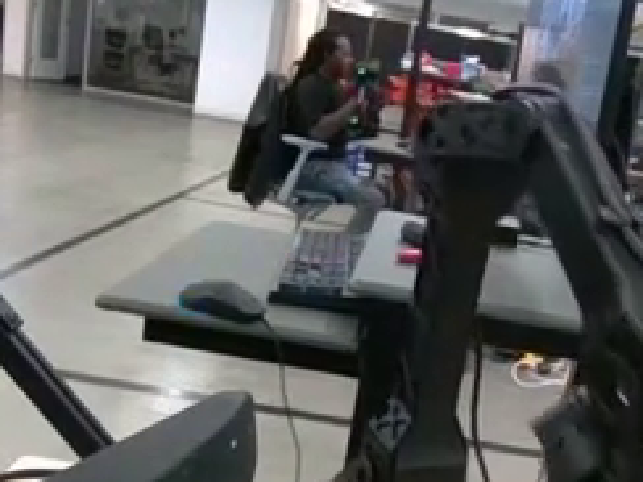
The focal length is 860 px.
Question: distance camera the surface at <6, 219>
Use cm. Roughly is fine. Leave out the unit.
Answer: 449

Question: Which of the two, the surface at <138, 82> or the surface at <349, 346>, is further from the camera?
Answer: surface at <138, 82>

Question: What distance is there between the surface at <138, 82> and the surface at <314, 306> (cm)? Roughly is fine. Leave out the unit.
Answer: 464

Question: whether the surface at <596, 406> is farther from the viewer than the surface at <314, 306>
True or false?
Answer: False.

